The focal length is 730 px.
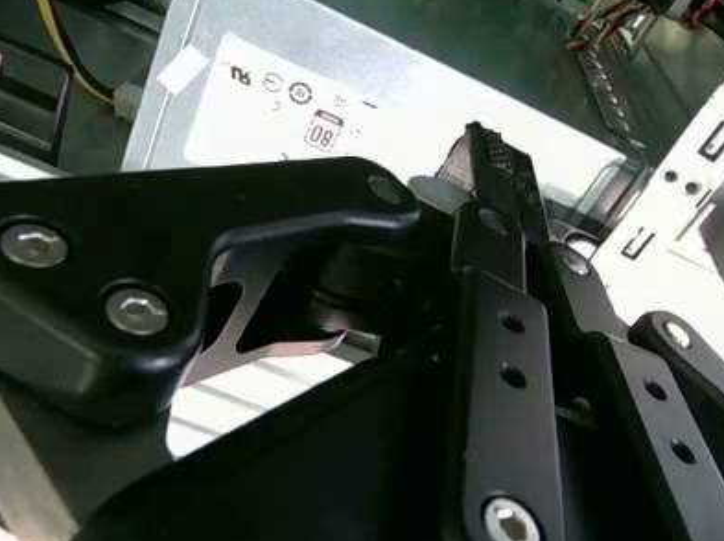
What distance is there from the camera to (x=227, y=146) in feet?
0.718

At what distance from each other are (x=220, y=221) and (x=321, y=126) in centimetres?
12.3

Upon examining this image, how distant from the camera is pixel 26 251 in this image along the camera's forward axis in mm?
78

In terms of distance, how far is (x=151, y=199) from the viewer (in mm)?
92

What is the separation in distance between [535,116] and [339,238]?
0.115 meters

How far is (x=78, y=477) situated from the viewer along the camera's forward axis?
0.070 m

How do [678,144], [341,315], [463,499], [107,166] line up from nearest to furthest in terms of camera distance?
1. [463,499]
2. [341,315]
3. [678,144]
4. [107,166]

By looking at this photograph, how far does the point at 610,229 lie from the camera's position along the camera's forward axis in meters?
0.209

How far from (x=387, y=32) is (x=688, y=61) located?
0.109 meters

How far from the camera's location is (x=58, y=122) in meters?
0.224

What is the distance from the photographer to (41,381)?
7.5 cm

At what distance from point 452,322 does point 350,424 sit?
20mm

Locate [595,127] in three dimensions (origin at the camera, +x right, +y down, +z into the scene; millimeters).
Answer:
(70, -43, 211)

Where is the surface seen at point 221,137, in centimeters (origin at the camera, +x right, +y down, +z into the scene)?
(-4.1, -4.0, 21.7)

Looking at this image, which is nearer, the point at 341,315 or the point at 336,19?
the point at 341,315

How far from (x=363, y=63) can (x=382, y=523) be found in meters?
0.152

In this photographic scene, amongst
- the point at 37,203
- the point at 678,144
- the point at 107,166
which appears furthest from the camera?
the point at 107,166

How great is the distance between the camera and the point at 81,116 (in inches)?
10.54

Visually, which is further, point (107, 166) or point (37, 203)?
point (107, 166)

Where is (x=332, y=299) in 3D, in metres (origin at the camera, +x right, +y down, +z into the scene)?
(-0.004, 0.004, 0.113)

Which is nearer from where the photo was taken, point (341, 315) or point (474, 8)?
point (341, 315)

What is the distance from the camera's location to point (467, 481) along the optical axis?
6.6cm

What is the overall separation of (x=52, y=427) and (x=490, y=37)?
0.653 ft
